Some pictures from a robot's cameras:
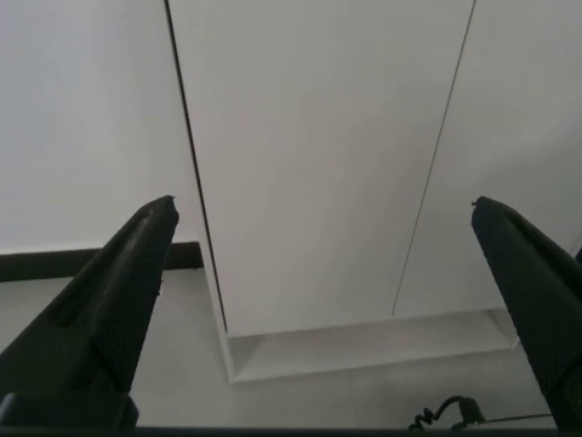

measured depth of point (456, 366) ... 22.2 inches
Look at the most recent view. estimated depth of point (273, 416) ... 20.2 inches
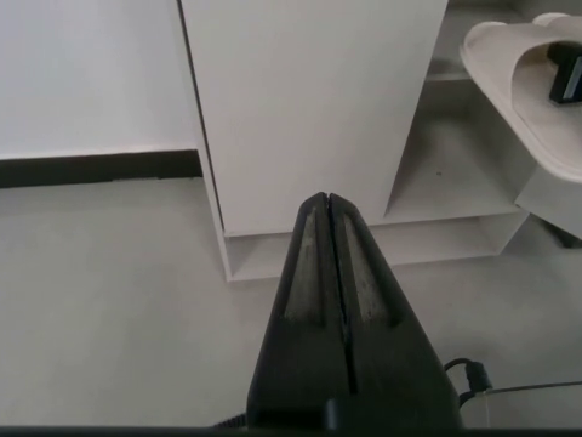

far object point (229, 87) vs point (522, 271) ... point (522, 271)
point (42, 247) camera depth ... 24.3 inches
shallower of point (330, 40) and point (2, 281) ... point (330, 40)
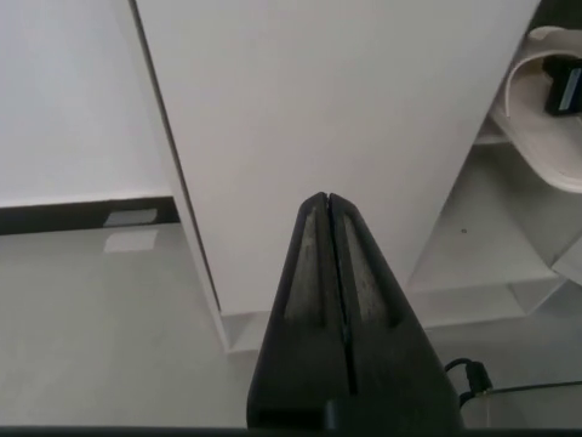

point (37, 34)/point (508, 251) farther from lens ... point (508, 251)
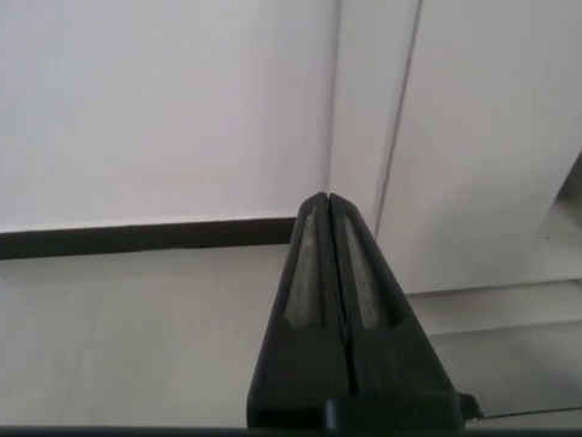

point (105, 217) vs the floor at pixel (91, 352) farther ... point (105, 217)
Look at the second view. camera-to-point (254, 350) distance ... 20.8 inches
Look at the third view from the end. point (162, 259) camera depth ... 24.1 inches
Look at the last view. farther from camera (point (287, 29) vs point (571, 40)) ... point (287, 29)
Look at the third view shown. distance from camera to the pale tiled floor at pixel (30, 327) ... 21.0 inches
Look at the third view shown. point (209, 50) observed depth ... 9.2 inches
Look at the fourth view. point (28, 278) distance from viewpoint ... 25.7 inches
